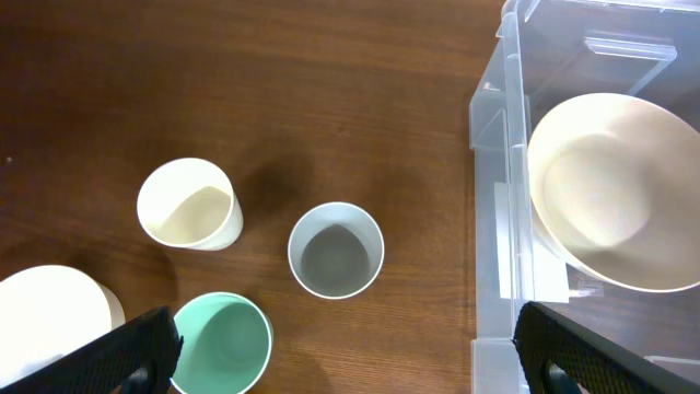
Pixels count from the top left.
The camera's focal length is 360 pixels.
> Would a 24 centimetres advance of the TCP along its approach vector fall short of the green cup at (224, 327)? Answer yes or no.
no
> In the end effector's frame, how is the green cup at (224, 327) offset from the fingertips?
left: 120 millimetres, down: 185 millimetres, forward: 175 millimetres
